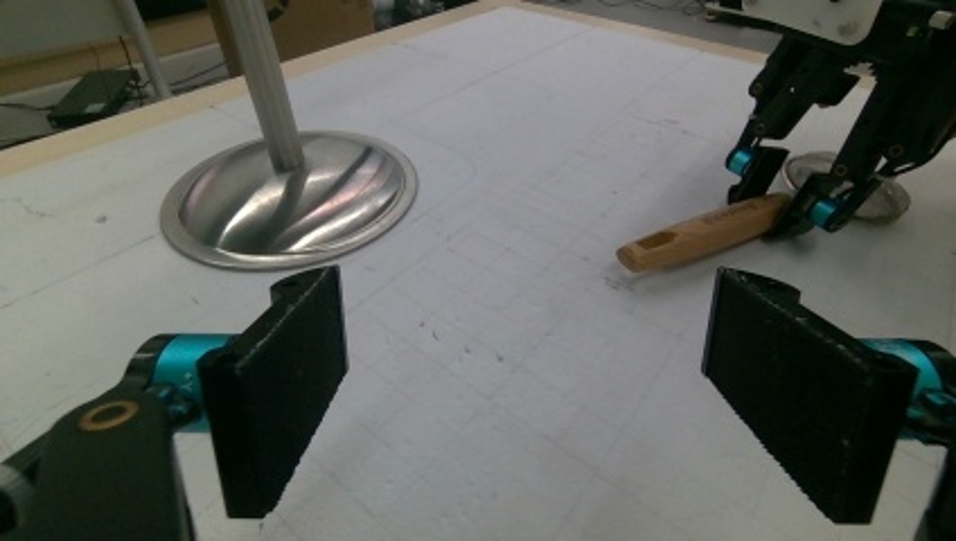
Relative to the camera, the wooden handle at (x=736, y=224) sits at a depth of 26.0 centimeters.
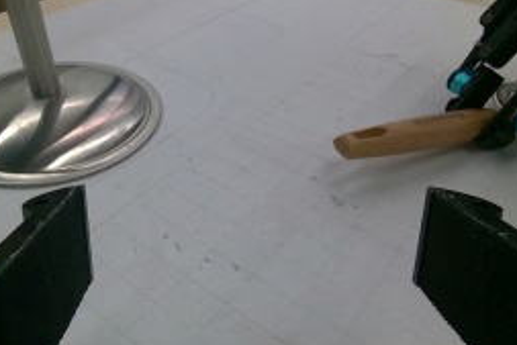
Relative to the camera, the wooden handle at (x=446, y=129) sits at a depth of 26.8 centimeters.
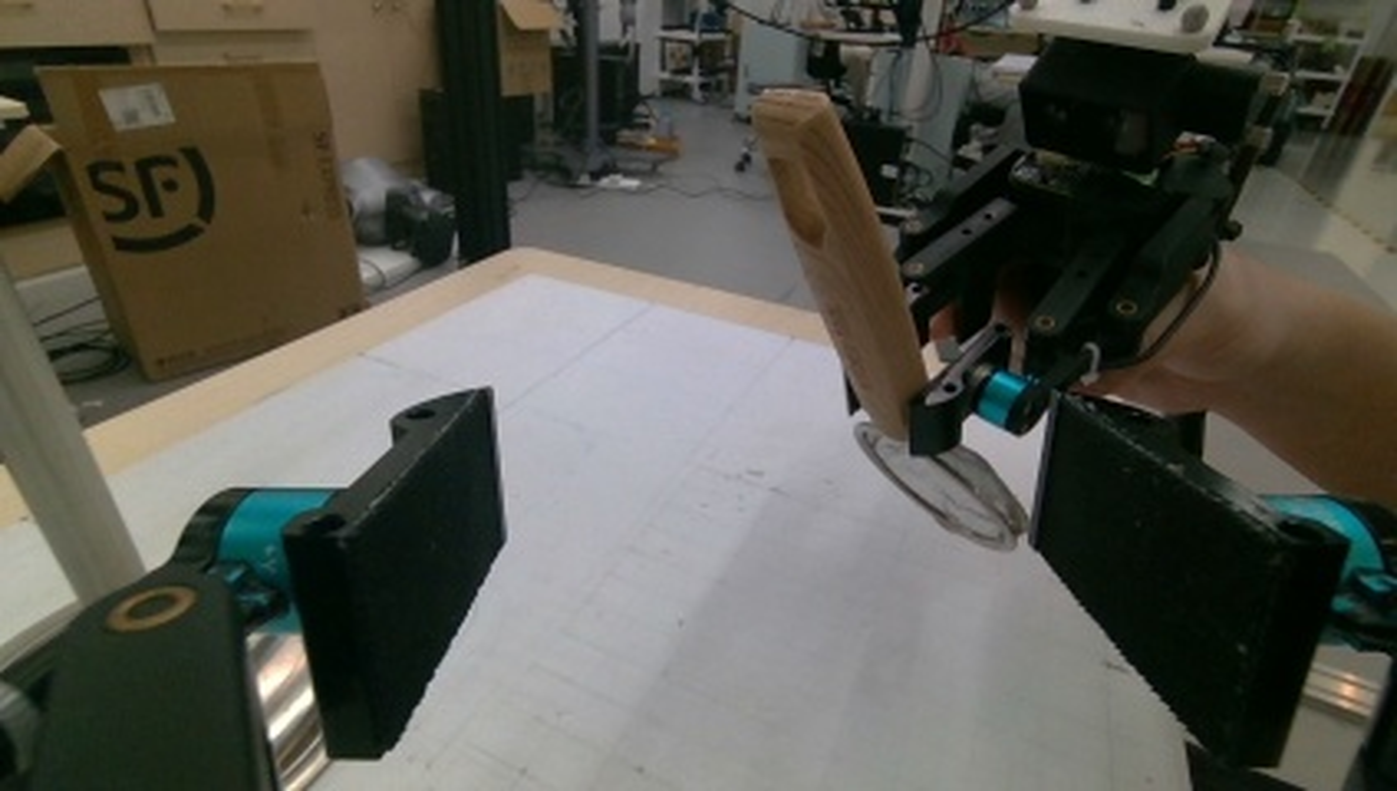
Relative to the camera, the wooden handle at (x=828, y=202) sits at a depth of 13.9 centimeters.
